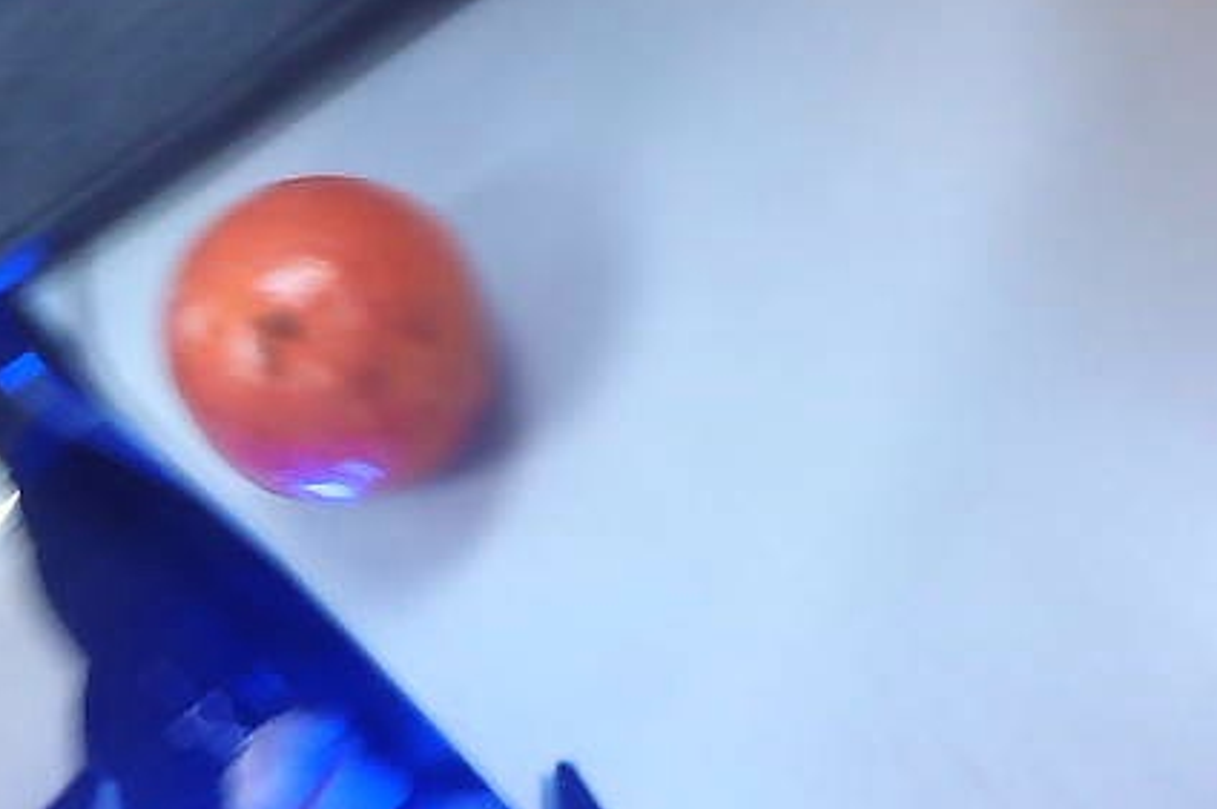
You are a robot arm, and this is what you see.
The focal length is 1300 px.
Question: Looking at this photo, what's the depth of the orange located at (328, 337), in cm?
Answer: Its depth is about 28.2 cm.

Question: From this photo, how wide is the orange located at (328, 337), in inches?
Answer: Close to 2.9 in.

